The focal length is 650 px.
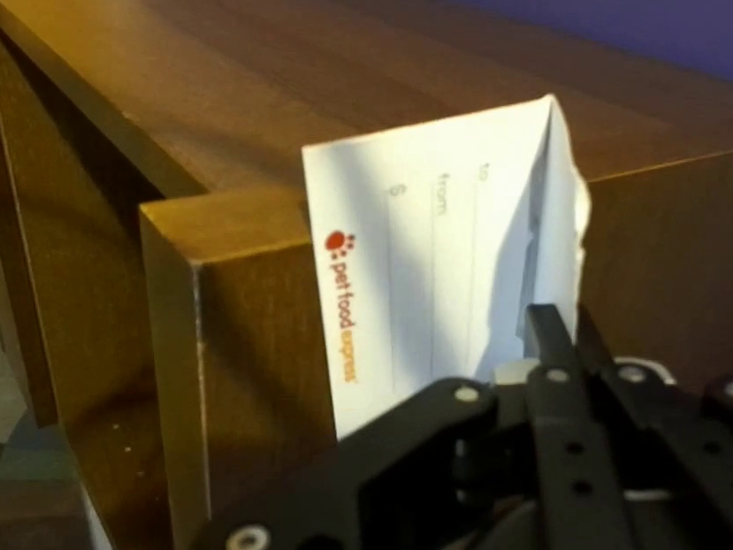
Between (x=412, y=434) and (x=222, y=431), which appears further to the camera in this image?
(x=222, y=431)

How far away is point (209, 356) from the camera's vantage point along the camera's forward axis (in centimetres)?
15.3

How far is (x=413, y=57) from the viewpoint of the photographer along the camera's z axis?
0.357 meters

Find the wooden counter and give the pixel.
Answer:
(243, 80)

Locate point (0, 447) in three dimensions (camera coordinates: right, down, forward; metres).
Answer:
(-0.904, 0.432, 1.735)

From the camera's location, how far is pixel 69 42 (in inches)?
11.72

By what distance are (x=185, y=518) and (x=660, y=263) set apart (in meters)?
0.207

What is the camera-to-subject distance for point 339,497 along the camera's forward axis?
95 millimetres

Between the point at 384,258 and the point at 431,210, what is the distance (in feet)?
0.054

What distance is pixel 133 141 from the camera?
223mm

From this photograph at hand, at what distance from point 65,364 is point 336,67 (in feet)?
1.275

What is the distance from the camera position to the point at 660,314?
0.953 feet

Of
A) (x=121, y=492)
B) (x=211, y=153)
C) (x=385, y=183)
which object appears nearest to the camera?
(x=385, y=183)

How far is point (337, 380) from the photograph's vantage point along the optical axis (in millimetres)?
168

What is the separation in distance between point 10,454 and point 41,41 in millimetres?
1677

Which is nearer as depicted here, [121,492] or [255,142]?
[255,142]

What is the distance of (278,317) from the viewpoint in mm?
159

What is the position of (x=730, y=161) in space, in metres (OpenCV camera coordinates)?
(0.156, -0.049, 0.263)
